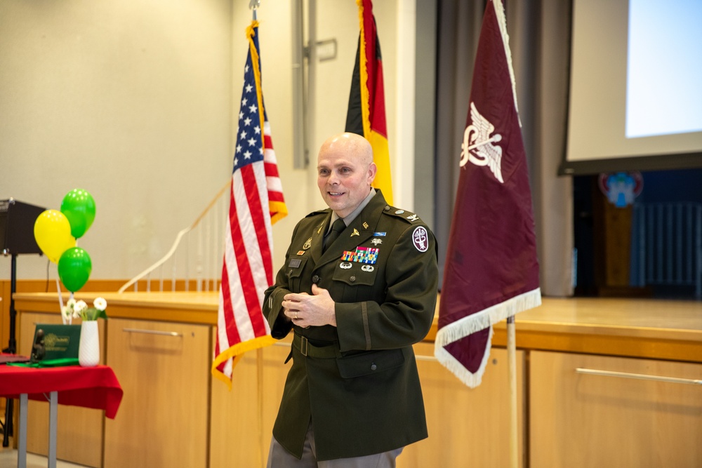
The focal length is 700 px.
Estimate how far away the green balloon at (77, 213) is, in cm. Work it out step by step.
Edge pixels: (77, 188), (77, 238)
Physical size ≈ 24.0 cm
Apparent size = 238 − 188 = 50 px
Depth = focal length × physical size / apparent size = 700 × 24.0 / 50 = 336.0 cm
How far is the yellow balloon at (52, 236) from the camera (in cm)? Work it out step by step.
Edge pixels: (41, 212), (74, 246)
Physical size ≈ 21.7 cm
Apparent size = √((74 − 41)² + (246 − 212)²) = 47 px
Depth = focal length × physical size / apparent size = 700 × 21.7 / 47 = 323.2 cm
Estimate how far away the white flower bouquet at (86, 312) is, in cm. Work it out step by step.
Edge pixels: (61, 311), (107, 306)
Physical size ≈ 19.7 cm
Apparent size = √((107 − 61)² + (311 − 306)²) = 46 px
Depth = focal length × physical size / apparent size = 700 × 19.7 / 46 = 299.8 cm
